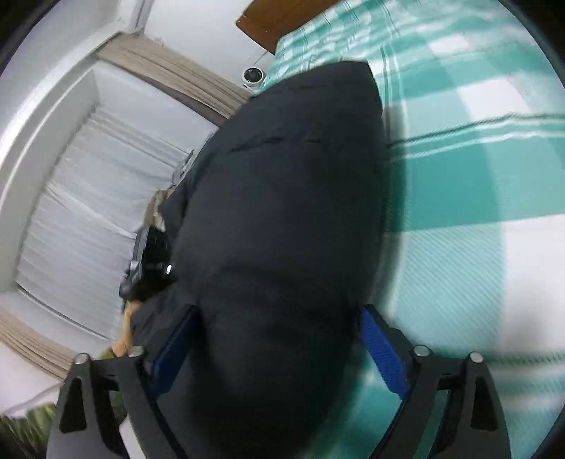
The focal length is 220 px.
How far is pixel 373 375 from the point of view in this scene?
102 mm

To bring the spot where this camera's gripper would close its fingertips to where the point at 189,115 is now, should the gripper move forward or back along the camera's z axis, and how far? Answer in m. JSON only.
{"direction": "forward", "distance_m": 1.577}

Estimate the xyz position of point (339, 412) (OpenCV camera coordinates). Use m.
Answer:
(0.039, 0.108, 0.104)

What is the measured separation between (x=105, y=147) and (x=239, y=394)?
2.769m

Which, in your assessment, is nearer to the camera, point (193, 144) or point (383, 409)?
point (383, 409)

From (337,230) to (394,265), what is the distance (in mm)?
47

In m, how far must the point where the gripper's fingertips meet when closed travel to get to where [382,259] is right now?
0.072

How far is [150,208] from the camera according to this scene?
5.873ft

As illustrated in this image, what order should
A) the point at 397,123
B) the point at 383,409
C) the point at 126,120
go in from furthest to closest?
the point at 126,120
the point at 397,123
the point at 383,409

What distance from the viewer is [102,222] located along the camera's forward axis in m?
1.818

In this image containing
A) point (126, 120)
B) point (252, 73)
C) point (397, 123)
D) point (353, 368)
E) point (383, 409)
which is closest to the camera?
point (383, 409)

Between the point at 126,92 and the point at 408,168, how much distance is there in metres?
2.533

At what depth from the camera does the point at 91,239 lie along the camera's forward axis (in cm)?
176.7

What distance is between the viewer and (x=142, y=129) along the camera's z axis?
6.122 ft

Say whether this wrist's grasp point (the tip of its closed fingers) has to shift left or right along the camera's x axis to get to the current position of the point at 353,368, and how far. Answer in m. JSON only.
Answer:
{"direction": "right", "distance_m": 0.046}

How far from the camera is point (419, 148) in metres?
0.131

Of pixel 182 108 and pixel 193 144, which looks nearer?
pixel 182 108

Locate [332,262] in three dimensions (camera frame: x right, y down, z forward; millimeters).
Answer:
(28, 9, 108)

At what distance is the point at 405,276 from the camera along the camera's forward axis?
113 millimetres

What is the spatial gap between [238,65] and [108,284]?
267.2 centimetres

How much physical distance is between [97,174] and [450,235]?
275.0cm

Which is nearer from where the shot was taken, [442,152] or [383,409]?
[383,409]

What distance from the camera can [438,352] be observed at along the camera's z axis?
7.9cm

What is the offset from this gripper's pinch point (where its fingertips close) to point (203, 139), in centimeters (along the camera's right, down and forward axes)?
(-74.1, -107.6, 177.2)

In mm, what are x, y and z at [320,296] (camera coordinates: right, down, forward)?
(22, 26, 105)

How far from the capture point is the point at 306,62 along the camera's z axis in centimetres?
66.4

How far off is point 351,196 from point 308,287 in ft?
0.189
